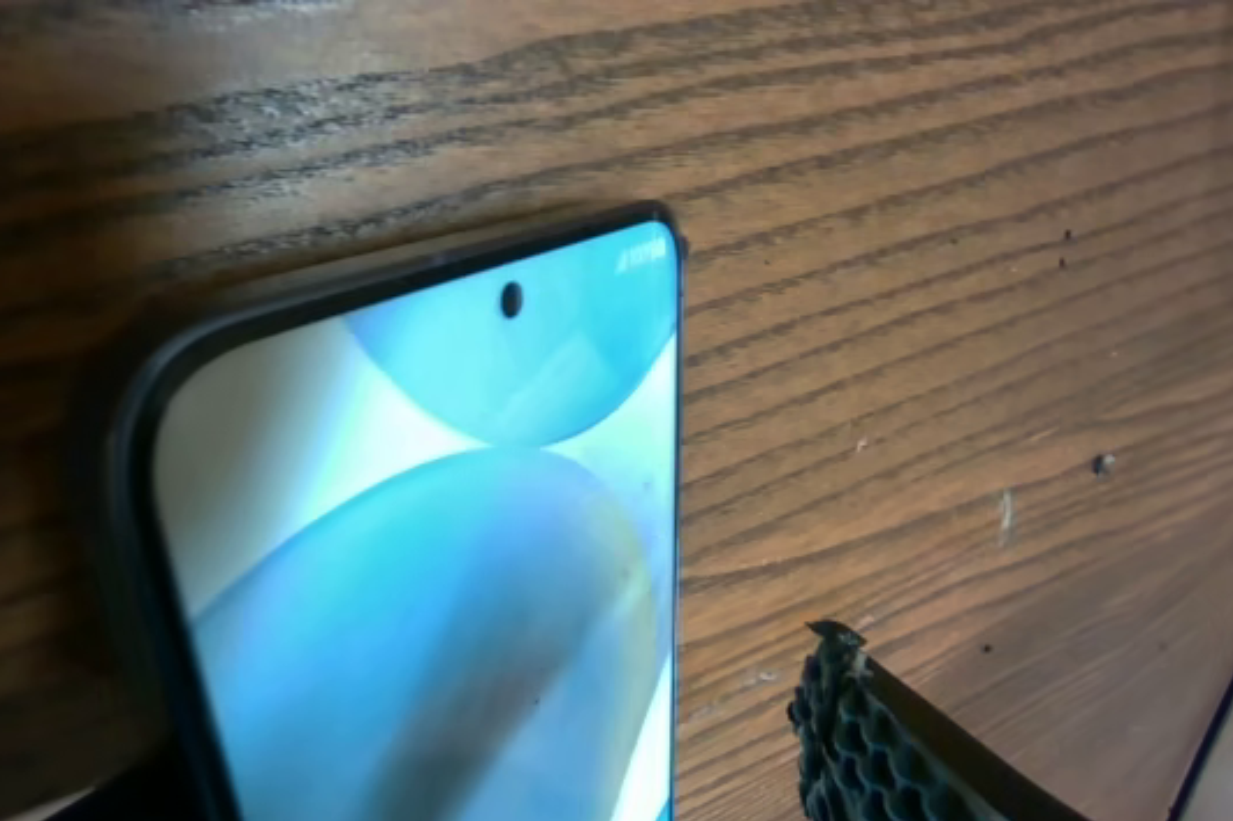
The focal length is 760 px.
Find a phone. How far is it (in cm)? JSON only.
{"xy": [378, 465], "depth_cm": 8.0}
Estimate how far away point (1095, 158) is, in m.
0.15
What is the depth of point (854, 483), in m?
0.14
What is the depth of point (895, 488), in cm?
15.2
